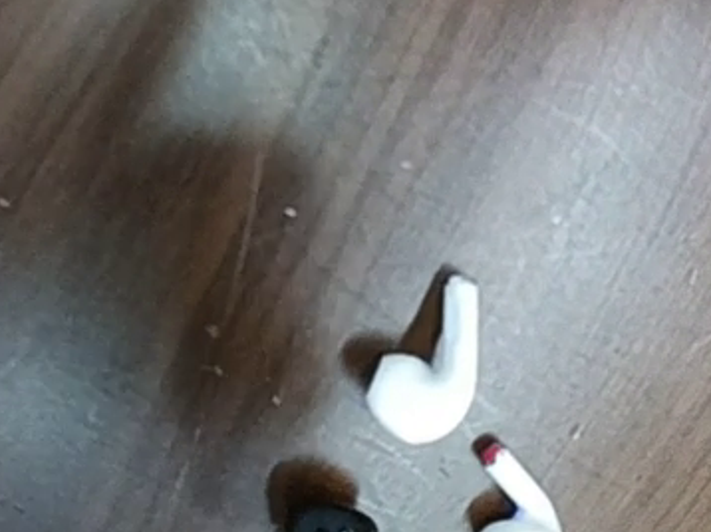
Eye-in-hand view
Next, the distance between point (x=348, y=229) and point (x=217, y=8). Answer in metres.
Around 0.046 m.
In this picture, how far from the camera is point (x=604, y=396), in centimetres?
Around 13.9 cm.
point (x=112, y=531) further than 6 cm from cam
Yes.
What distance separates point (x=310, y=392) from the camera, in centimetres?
Around 12.6 cm.
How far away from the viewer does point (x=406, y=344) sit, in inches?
Around 5.0 in.
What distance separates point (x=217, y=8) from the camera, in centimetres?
Around 10.9 cm.
